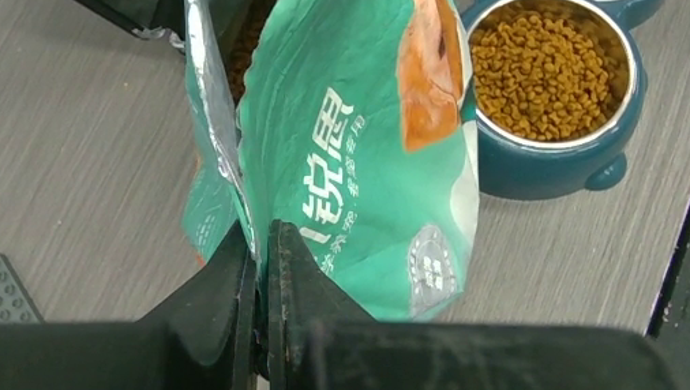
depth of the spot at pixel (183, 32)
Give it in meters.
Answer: 0.520 meters
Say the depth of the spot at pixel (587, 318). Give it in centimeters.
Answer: 44.5 centimeters
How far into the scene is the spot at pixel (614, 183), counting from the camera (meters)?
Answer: 0.460 meters
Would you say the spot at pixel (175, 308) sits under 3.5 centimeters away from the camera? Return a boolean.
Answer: false
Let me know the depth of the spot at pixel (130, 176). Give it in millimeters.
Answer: 531 millimeters
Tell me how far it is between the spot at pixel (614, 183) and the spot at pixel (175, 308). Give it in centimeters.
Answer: 43.5 centimeters
